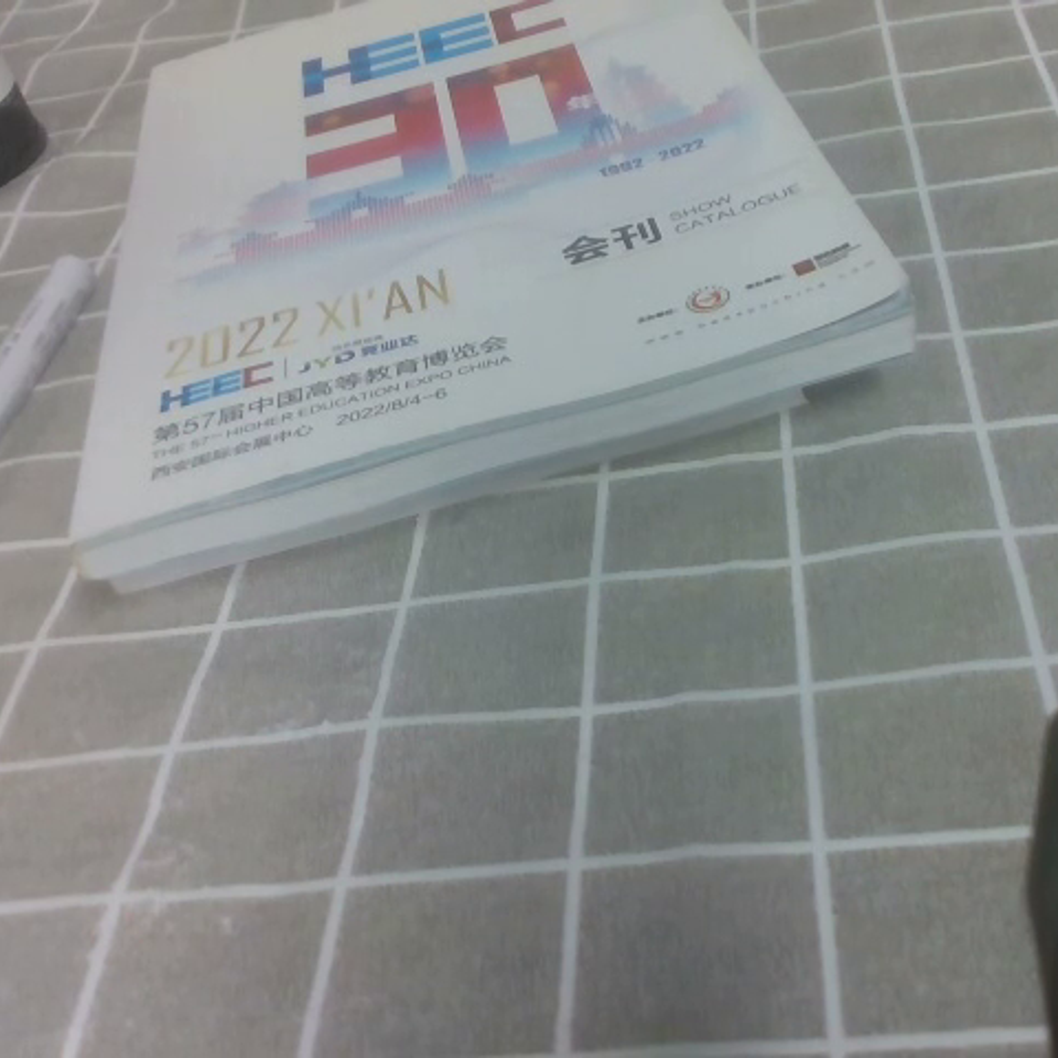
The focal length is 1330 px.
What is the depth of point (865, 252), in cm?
33.0
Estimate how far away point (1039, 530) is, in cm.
28.9
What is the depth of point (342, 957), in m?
0.25
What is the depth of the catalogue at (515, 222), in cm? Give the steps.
Physical size ~ 20.6 cm
Opposite edges: (103, 339), (812, 139)
Apparent size = sqrt((812 - 103)**2 + (339 - 139)**2) = 737 px
Distance = focal length * physical size / apparent size = 1330 * 20.6 / 737 = 37.2 cm
